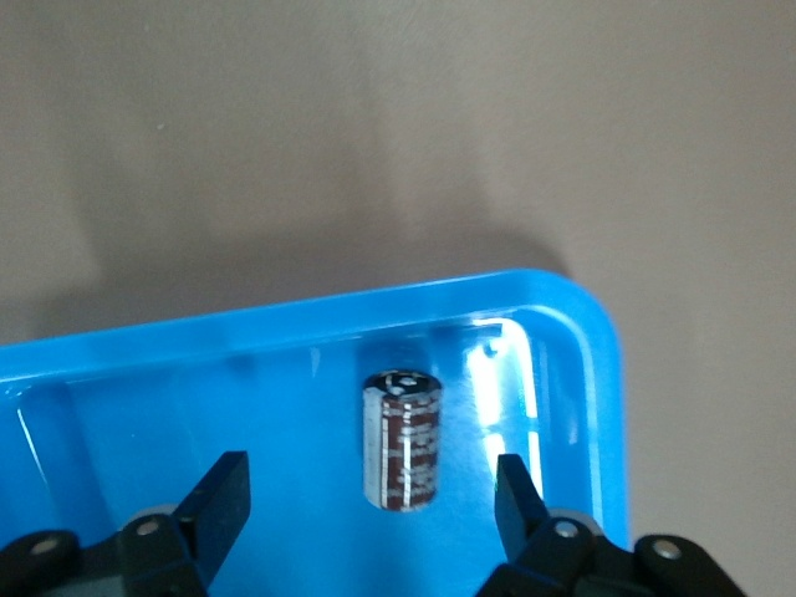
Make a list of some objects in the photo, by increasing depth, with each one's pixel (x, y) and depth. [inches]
- brown cylindrical capacitor: [402, 407]; 6.7 in
- blue plastic tray: [97, 430]; 8.0 in

